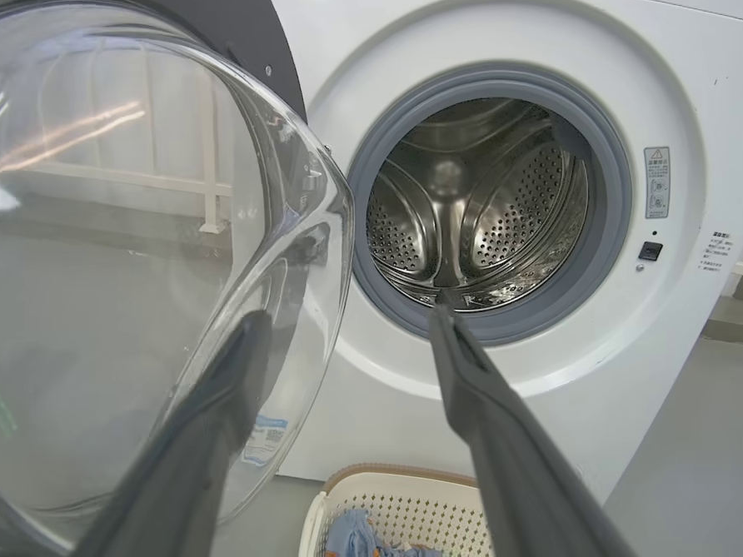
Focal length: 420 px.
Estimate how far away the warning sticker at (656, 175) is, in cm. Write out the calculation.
True size ≈ 7.6 cm
Opposite edges: (656, 147), (658, 217)
Size in pixels = √((658 - 656)² + (217 - 147)²) = 70 px
Distance = focal length × true size / size in pixels = 420 × 7.6 / 70 = 45.6 cm
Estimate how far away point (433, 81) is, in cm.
40.8
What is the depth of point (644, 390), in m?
0.512
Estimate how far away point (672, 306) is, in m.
0.466
